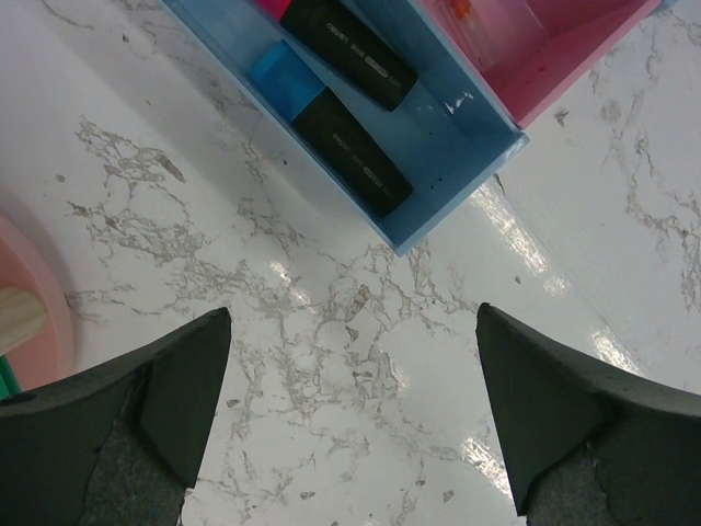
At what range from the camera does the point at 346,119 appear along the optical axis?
22.9 centimetres

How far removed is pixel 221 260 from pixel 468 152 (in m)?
0.154

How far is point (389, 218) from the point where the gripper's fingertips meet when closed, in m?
0.103

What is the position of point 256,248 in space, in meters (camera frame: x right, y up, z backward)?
(-0.060, 0.010, -0.260)

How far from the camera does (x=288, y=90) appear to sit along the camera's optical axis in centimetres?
22.2

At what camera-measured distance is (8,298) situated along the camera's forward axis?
211mm

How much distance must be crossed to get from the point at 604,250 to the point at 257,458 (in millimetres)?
272

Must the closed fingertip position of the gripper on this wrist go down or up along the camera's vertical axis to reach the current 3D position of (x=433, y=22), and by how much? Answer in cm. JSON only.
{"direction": "up", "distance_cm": 11.5}

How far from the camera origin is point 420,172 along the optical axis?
25.2 cm

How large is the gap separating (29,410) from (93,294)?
0.719 feet

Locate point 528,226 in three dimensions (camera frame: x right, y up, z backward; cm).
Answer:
(10.9, 2.4, -27.2)

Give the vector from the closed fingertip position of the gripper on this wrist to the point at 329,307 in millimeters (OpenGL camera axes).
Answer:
(-16, -9, -124)

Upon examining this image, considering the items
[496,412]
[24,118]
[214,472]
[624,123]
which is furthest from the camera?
[214,472]

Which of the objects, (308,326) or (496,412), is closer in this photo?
(496,412)

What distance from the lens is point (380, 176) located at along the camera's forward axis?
23.9 centimetres

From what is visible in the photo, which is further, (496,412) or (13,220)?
(13,220)

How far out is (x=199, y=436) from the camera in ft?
0.397

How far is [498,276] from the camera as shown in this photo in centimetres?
27.9

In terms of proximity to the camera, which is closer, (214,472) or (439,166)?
(439,166)

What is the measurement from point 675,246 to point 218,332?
299 millimetres

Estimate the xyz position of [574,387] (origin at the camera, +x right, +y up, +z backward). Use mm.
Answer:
(42, -24, -83)

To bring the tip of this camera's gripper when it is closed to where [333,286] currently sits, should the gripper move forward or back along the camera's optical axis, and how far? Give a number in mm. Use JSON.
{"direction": "forward", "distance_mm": 121}

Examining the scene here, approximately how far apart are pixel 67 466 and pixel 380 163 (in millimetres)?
201

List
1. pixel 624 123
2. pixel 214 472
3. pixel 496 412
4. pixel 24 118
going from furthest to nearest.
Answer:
pixel 214 472 > pixel 624 123 > pixel 24 118 > pixel 496 412

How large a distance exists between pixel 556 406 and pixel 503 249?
0.639ft

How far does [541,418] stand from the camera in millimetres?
98

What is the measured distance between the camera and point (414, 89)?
9.46 inches
